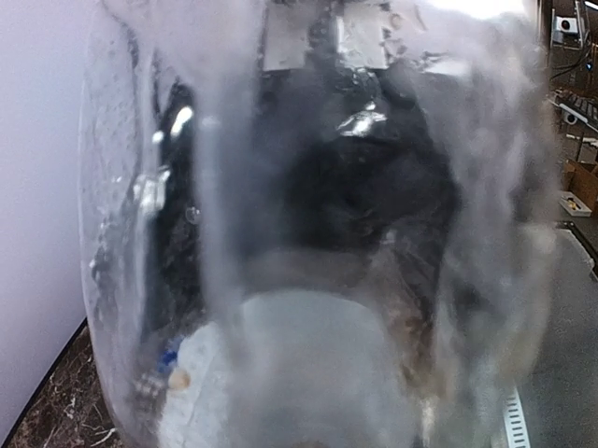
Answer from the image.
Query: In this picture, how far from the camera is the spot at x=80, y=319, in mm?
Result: 586
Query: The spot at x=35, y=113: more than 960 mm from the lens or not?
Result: No
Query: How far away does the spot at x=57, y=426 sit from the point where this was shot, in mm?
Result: 365
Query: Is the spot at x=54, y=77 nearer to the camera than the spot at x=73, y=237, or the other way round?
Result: spot at x=54, y=77
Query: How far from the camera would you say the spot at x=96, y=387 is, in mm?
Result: 442
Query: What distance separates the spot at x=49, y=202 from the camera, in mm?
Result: 508
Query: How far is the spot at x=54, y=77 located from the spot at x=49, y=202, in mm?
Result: 252
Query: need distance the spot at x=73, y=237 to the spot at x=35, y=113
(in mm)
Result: 272
